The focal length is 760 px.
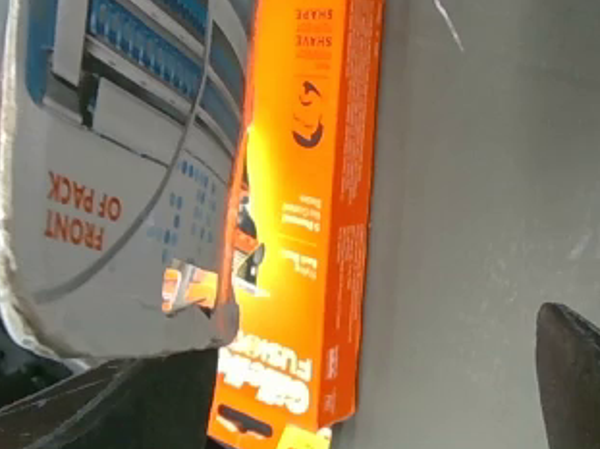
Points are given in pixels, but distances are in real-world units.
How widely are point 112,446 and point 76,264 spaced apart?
1.17 inches

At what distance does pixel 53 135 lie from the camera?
7.4 cm

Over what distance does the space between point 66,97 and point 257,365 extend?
26.0cm

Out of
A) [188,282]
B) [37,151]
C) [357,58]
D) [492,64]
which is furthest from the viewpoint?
[357,58]

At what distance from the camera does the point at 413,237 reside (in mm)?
292

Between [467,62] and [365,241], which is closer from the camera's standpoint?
[467,62]

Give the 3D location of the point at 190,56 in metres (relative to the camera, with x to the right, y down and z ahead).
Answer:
(-0.014, -0.022, 0.103)

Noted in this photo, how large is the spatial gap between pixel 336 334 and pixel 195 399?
17.1cm

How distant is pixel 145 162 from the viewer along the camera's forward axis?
9.1cm

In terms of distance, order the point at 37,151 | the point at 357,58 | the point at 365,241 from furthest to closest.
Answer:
the point at 365,241 → the point at 357,58 → the point at 37,151

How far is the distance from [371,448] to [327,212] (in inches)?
4.10

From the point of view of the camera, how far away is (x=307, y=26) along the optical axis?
0.942ft

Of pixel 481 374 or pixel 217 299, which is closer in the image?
pixel 217 299

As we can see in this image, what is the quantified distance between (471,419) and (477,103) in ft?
0.390

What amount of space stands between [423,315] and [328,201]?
0.058 metres

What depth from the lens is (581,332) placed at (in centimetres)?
12.1

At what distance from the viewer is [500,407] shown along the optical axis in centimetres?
27.3

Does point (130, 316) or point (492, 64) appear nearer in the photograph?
point (130, 316)

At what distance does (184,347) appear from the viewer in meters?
0.106

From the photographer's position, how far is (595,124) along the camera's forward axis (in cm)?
23.8

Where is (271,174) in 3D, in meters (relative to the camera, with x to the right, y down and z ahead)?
(-0.011, -0.020, 0.309)

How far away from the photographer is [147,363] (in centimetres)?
11.2

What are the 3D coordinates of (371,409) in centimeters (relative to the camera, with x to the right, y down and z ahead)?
(3.0, 7.7, 31.5)
